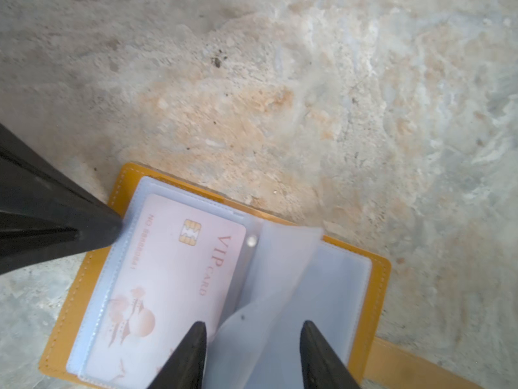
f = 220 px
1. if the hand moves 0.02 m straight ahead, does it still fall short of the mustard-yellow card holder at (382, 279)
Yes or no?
Yes
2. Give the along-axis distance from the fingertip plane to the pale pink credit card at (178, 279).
The pale pink credit card at (178, 279): 22 mm.
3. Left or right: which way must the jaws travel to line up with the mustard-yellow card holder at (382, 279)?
Looks like right.
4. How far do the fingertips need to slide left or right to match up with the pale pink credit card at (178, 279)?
35 mm left.
